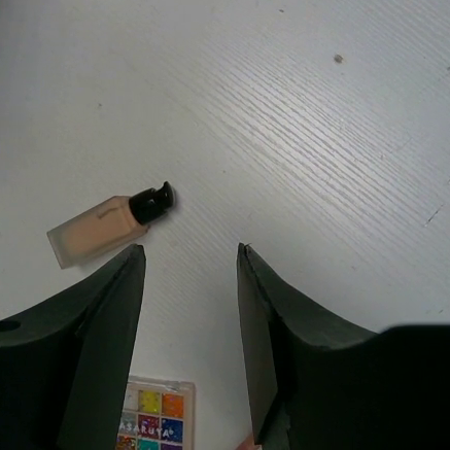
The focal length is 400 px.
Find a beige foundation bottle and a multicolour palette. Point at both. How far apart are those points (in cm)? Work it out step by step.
Beige foundation bottle: pixel (120, 218), depth ≈ 29.2 cm
Multicolour palette: pixel (158, 409), depth ≈ 31.1 cm
Difference across the image ≈ 15.0 cm
Depth difference = 31.1 − 29.2 = 1.9 cm
Straight-line distance = √(difference across the image² + depth difference²) = √(15.0² + 1.9²) = 15.1 cm
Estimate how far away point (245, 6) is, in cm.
30.1
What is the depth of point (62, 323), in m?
0.077
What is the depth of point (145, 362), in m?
0.318
